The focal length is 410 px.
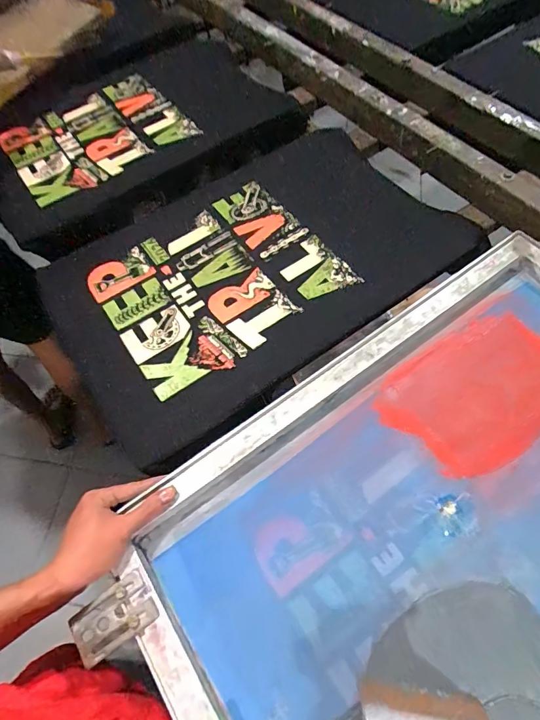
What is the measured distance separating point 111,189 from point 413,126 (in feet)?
1.891

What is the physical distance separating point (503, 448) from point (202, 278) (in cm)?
48.2

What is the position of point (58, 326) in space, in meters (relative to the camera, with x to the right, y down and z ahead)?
(-0.538, -0.086, 1.051)

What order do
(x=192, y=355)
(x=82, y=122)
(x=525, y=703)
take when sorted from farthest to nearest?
(x=82, y=122), (x=192, y=355), (x=525, y=703)

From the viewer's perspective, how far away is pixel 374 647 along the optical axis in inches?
16.18

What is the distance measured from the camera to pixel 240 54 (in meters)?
1.072

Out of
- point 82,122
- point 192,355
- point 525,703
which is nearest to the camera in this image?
point 525,703

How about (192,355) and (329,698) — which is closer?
(329,698)

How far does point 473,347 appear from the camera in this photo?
1.831 feet

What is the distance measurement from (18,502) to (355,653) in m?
1.746

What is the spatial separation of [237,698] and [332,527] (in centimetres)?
18.3

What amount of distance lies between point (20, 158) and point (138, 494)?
0.766 metres

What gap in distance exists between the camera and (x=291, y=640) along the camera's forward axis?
1.363ft

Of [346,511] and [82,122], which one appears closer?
[346,511]

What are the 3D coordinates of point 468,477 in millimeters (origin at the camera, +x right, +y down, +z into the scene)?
(231, 136, 479)

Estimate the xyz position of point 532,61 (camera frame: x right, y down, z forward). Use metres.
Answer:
(0.549, -0.624, 0.863)

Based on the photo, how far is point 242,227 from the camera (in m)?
0.693

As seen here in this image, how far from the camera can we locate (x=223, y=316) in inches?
24.23

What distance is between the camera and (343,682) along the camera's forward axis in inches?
15.72

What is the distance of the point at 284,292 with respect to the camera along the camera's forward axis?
633mm

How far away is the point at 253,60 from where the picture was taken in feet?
3.667

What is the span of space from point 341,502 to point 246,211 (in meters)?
0.510

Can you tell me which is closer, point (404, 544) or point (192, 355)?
point (404, 544)
